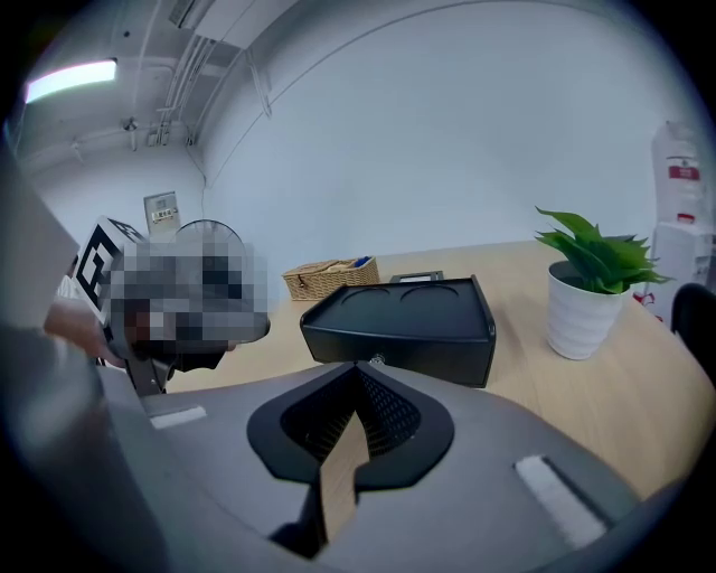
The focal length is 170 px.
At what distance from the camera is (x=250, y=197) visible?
4.305 feet

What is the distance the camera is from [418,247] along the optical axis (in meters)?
0.830

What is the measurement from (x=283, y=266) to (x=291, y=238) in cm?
29.8

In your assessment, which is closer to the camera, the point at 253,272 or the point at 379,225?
the point at 379,225

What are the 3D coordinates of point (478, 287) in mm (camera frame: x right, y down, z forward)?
(159, 6, 199)

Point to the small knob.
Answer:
(378, 359)

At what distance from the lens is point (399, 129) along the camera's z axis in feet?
2.064

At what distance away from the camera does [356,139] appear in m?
0.738

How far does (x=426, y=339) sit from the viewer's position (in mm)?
157

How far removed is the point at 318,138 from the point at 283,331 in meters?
1.090

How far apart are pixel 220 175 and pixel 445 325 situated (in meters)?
2.502

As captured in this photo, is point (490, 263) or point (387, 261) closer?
point (490, 263)

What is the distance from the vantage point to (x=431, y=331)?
0.539 ft

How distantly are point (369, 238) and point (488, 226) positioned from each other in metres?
0.605

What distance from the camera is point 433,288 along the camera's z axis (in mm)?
252

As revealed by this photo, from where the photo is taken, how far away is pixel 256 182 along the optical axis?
3.950 feet

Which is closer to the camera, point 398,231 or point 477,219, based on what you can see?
point 477,219

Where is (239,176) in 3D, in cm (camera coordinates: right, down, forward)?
(-116.0, -103.9, 128.3)
